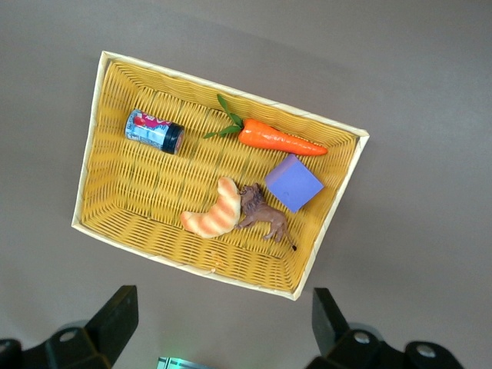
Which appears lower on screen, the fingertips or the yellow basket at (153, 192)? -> the fingertips
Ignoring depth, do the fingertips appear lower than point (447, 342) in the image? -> no
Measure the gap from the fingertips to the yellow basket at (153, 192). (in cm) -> roughly 38.6 centimetres
